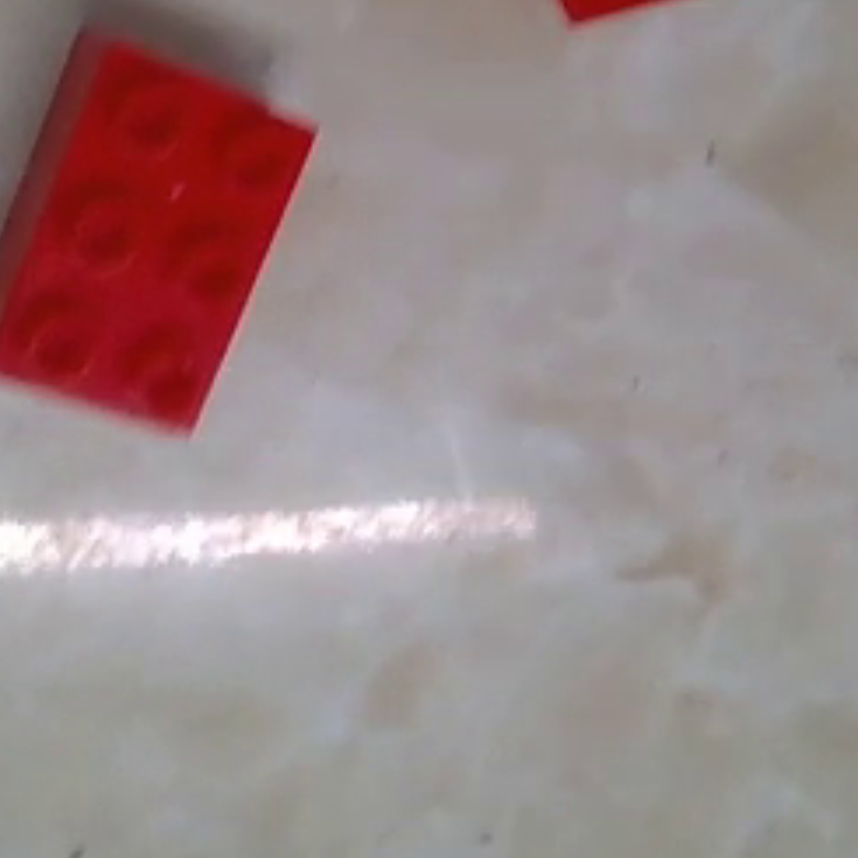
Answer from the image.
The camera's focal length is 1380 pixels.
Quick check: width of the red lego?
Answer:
1.3 inches
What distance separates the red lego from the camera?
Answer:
7.3 inches
